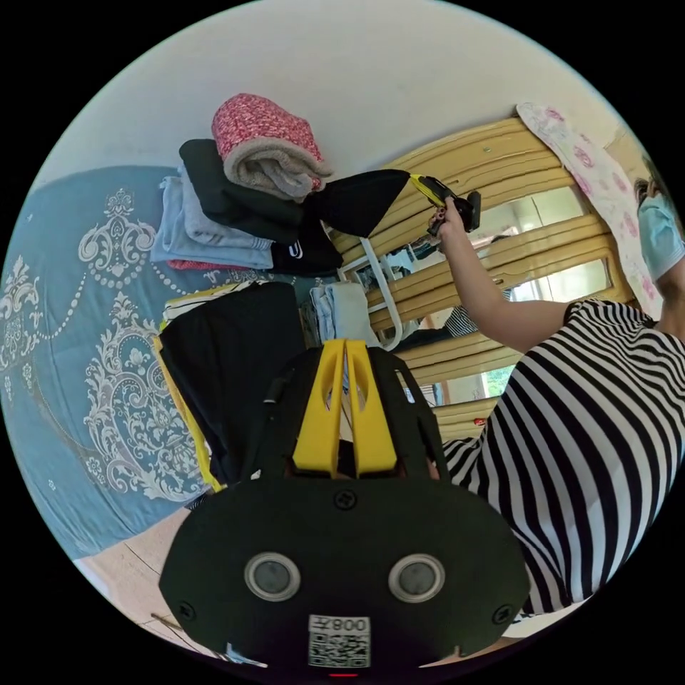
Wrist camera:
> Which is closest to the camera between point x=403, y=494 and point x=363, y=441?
point x=403, y=494
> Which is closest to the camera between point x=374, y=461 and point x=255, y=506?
point x=255, y=506
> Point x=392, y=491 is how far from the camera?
4.9 cm
